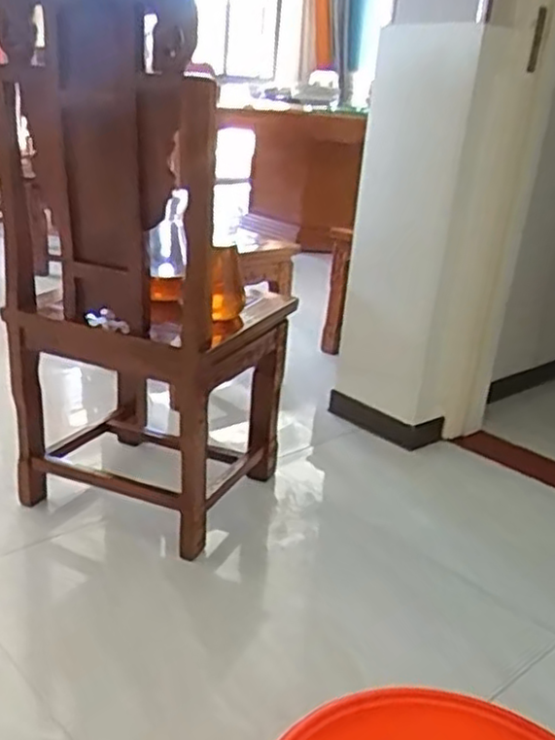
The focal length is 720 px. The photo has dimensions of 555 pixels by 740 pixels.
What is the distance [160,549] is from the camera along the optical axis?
1384 millimetres

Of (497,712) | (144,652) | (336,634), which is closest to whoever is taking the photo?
(497,712)

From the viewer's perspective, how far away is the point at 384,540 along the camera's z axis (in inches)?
61.34

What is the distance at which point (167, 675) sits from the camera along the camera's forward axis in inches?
44.63

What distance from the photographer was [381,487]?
1729 mm

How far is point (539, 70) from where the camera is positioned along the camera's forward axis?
167.4cm

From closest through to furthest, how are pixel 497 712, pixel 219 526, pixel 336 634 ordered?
pixel 497 712 → pixel 336 634 → pixel 219 526

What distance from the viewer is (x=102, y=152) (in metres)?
1.182

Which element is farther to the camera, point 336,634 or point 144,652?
point 336,634

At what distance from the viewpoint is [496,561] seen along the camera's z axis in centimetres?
158.5

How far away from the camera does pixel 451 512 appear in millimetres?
1707

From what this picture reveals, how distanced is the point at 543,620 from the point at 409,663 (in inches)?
11.68

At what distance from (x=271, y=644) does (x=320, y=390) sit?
4.828 feet

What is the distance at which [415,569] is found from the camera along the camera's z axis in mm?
1496

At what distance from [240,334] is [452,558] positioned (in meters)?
0.659

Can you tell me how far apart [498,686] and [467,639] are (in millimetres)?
107

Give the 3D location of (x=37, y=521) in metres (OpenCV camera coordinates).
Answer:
(-0.520, 0.328, 1.523)

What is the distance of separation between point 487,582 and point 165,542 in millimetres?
671

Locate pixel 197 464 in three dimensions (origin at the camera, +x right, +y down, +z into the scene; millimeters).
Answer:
(-152, 180, 1364)

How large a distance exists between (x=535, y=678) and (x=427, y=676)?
0.181 m

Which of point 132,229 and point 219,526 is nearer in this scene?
point 132,229

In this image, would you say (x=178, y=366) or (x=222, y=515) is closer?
(x=178, y=366)

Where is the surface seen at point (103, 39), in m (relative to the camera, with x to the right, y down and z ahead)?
(-0.263, -0.497, 1.112)
